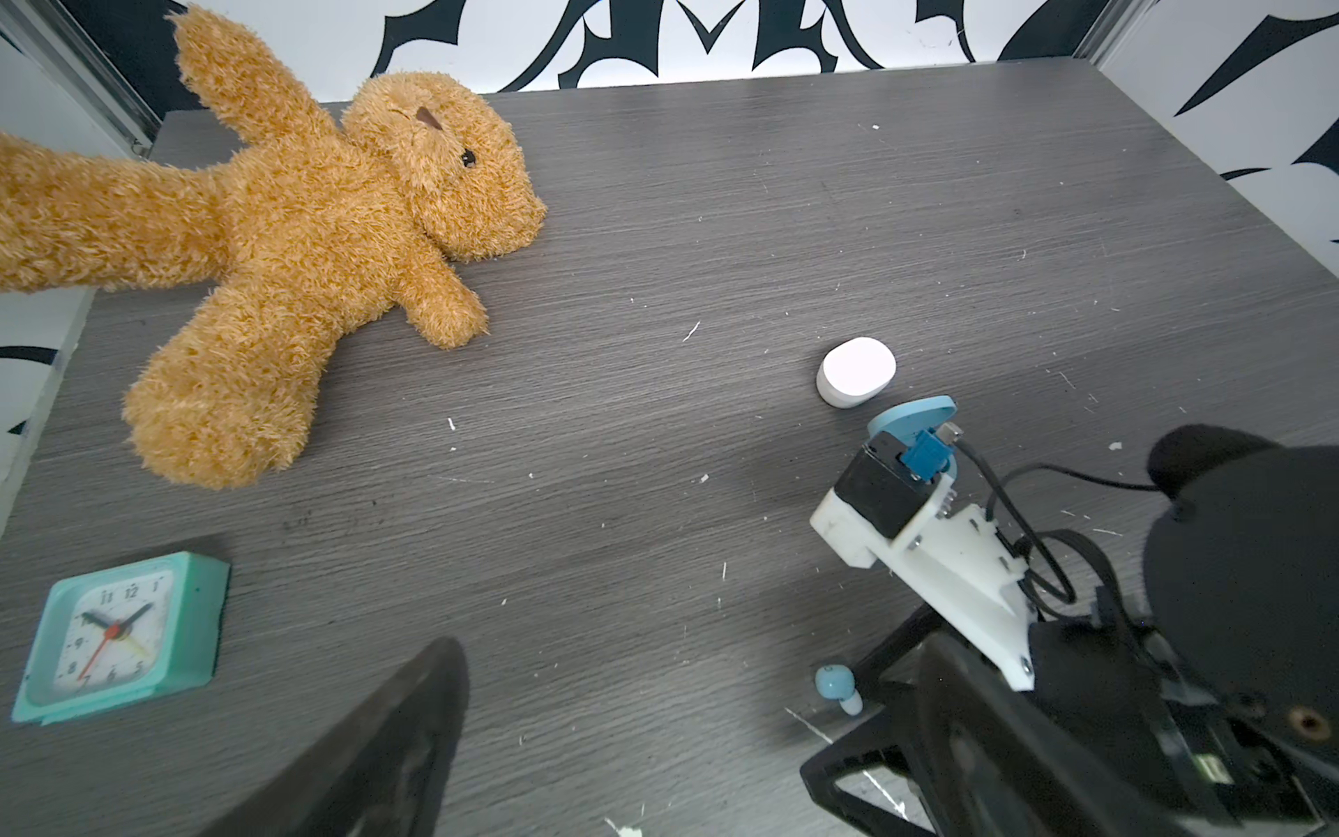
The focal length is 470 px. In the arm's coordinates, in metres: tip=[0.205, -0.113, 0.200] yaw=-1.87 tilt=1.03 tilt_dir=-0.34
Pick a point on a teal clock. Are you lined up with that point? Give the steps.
Teal clock: pixel (127, 629)
Where the gripper would land if lowered straight down: (655, 698)
Gap right in the picture ≈ -0.260 m
Gap up in the picture ≈ 0.029 m
Picture right, in the arm's axes = (cos(yaw), sin(yaw)) = (cos(-1.87), sin(-1.87)) = (-0.295, -0.956)
Picture up, in the arm's axes = (-sin(yaw), cos(yaw)) = (0.956, -0.295)
Move = gap right × picture right + gap up × picture up = -0.260 × (-0.295, -0.956) + 0.029 × (0.956, -0.295) = (0.104, 0.240) m
Target = tip + move = (0.205, -0.113) + (0.104, 0.240) = (0.309, 0.127) m
Length of the move = √(0.104² + 0.240²) = 0.262 m
Lined up (within 0.02 m)? 0.262 ≥ 0.02, so no
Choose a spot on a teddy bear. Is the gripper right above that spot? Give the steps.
Teddy bear: pixel (328, 224)
Where the gripper would land if lowered straight down: (655, 698)
Gap right in the picture ≈ -0.218 m
Gap up in the picture ≈ 0.242 m
Picture right, in the arm's axes = (cos(yaw), sin(yaw)) = (cos(-1.87), sin(-1.87)) = (-0.295, -0.956)
Picture up, in the arm's axes = (-sin(yaw), cos(yaw)) = (0.956, -0.295)
Move = gap right × picture right + gap up × picture up = -0.218 × (-0.295, -0.956) + 0.242 × (0.956, -0.295) = (0.296, 0.137) m
Target = tip + move = (0.205, -0.113) + (0.296, 0.137) = (0.501, 0.024) m
Length of the move = √(0.296² + 0.137²) = 0.326 m
Lined up (within 0.02 m)? 0.326 ≥ 0.02, so no
